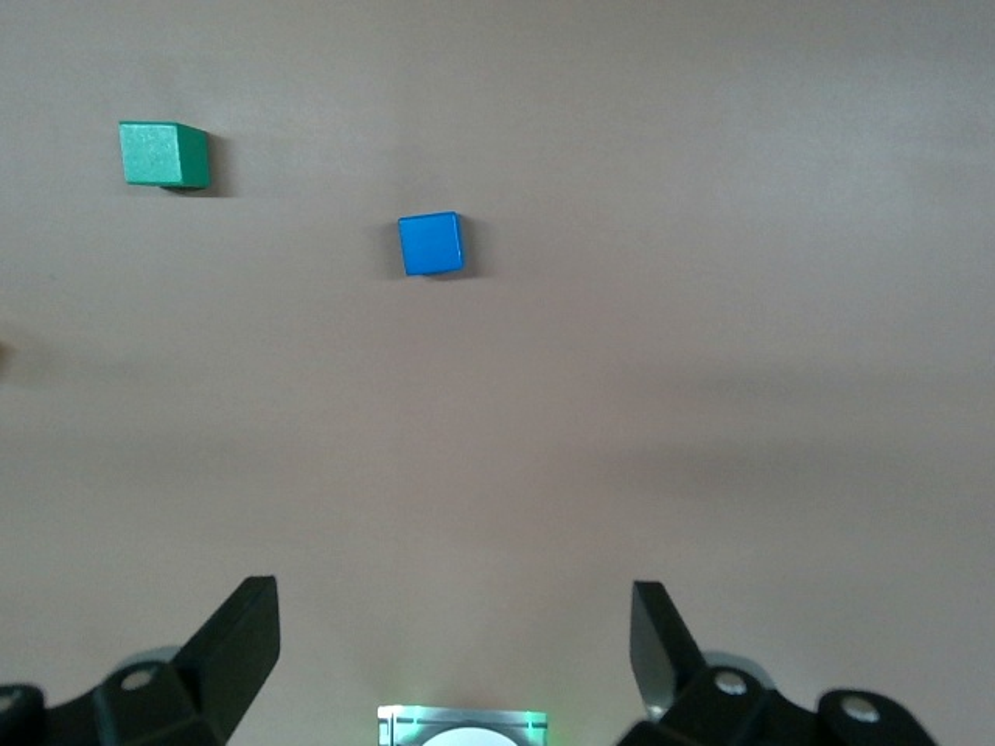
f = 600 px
Report the blue block at pixel 429,237's offset above or below the gripper's aim line in the end effector's frame.
Options: 13.7 cm up | 13.7 cm down
Answer: 13.7 cm up
Should the end effector go left or right so it's aligned with the blue block at pixel 429,237?
Options: left | right
Answer: left
Along the tool's pointing axis, how far past the tip is the blue block at pixel 429,237?
Options: 354.3 cm | 167.4 cm | 37.3 cm | 79.1 cm
Answer: 37.3 cm
